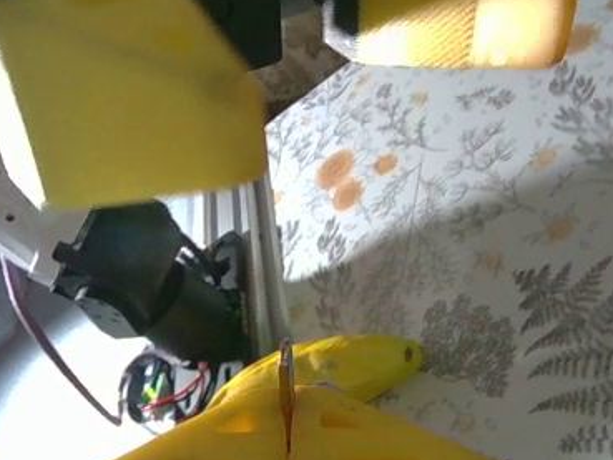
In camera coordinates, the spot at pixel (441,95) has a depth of 52 centimetres.
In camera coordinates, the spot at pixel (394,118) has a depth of 54 centimetres.
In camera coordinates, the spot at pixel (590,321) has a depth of 34 centimetres.
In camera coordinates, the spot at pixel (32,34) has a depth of 8 centimetres.
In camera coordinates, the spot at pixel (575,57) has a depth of 45 centimetres.
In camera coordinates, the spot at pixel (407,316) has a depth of 41 centimetres.
